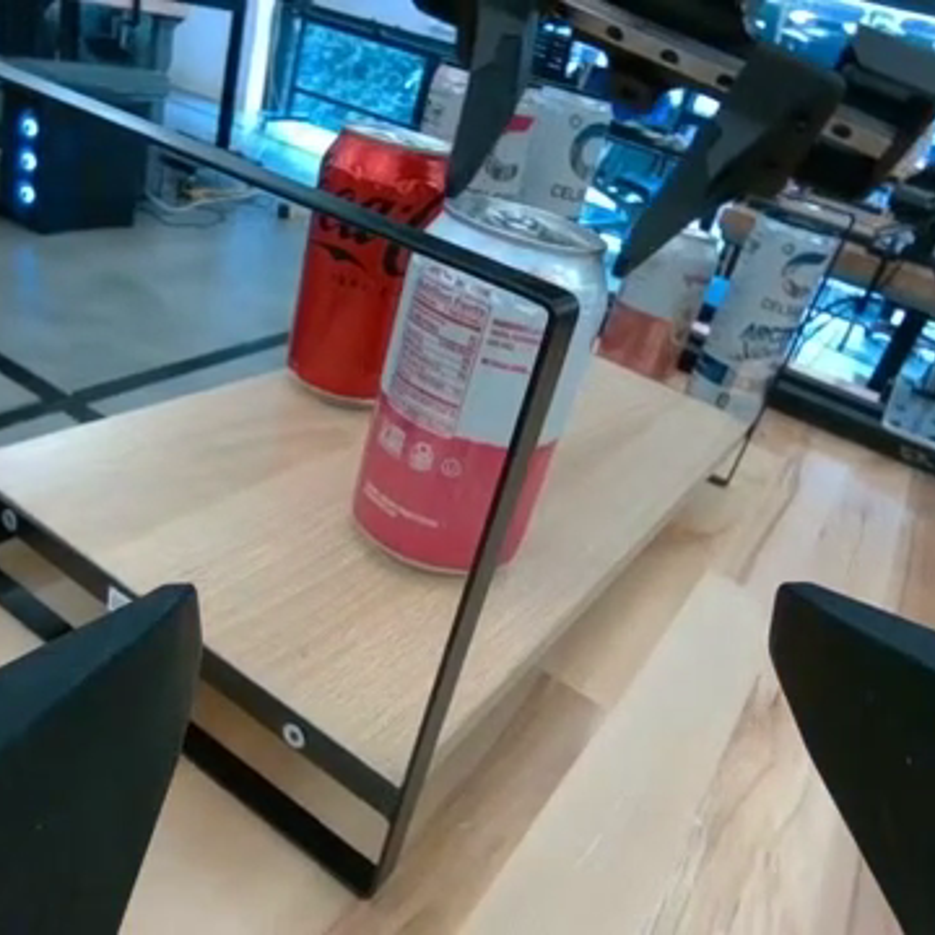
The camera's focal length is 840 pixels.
Teleop check — nudging the hand 20 inches forward, would it still be short of the red can at <383, 164>? Reply YES or NO.
Answer:
NO
What is the depth value of the pink-and-white can at <468, 328>?
Answer:
10.8 inches
Figure out whether the red can at <383, 164> lies left or right of the hand.
Answer:
left
